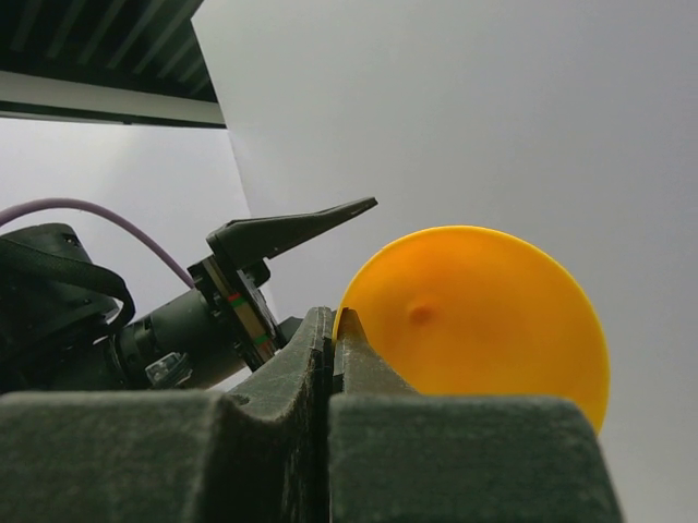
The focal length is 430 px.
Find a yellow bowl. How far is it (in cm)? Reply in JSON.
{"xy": [469, 309], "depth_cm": 17.7}
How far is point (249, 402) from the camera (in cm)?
7.1
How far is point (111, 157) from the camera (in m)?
0.789
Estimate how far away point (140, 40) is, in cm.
214.5
